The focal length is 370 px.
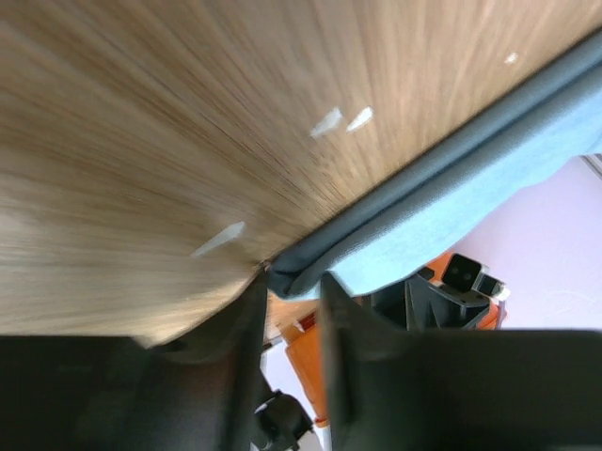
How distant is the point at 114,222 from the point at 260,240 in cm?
5.6

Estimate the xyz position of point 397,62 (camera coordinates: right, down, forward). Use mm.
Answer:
(17, -30, 67)

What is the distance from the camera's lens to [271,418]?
0.533 m

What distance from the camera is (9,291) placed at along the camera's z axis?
0.199 ft

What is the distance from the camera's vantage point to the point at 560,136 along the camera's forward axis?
5.50 inches

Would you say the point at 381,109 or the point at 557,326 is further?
the point at 557,326

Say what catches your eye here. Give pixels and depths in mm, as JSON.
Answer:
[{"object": "shirt", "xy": [451, 188], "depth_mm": 130}]

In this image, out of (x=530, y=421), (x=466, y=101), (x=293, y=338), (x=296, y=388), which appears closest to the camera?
(x=530, y=421)

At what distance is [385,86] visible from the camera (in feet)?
0.237

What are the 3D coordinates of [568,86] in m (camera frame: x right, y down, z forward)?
(0.087, -0.046, 0.119)

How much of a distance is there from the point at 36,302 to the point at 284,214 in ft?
0.201

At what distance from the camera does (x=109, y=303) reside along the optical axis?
90 mm

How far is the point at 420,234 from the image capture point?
0.541 feet

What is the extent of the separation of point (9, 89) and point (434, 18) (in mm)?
60

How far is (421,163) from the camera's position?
0.129 metres

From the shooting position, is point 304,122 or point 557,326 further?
point 557,326

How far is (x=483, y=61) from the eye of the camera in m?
0.089

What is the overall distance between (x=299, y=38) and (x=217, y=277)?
0.296 ft
